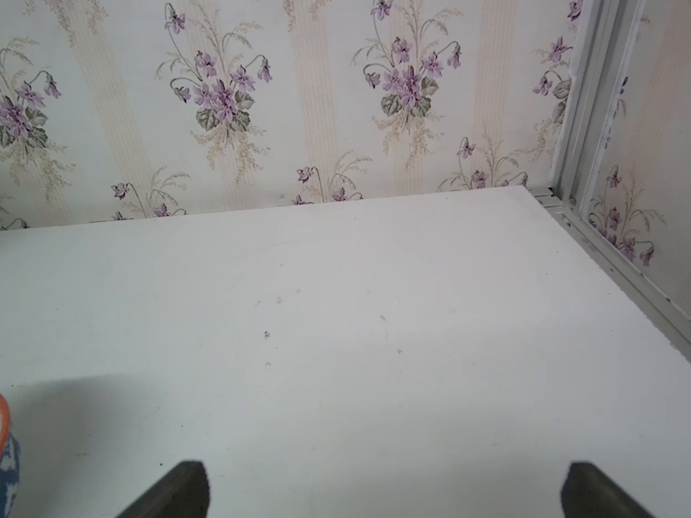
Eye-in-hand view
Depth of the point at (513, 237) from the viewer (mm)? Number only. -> 374
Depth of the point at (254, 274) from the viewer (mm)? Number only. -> 362
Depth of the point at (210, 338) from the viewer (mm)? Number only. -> 298
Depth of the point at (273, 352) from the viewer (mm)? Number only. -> 280
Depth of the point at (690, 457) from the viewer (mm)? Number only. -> 189
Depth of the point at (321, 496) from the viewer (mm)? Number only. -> 196
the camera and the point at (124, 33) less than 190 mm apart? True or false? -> false
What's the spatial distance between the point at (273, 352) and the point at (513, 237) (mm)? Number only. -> 260
